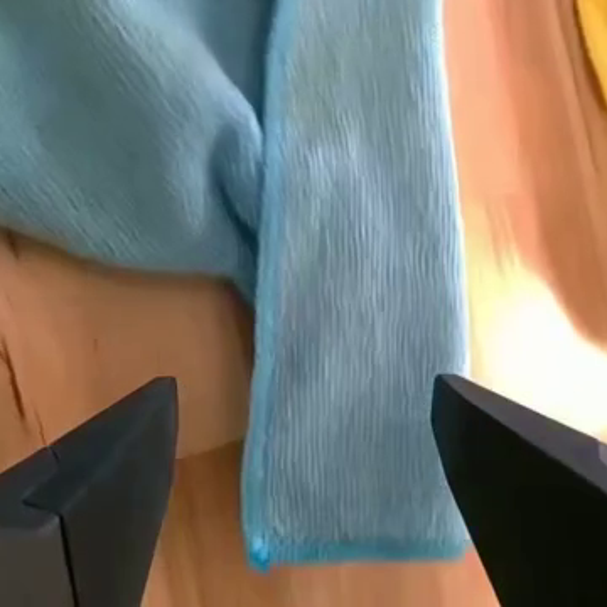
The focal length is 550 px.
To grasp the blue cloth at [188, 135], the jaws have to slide left.
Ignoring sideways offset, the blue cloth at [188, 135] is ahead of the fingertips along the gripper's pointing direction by 2.7 centimetres.
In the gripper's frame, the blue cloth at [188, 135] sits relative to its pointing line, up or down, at 4.9 centimetres up.
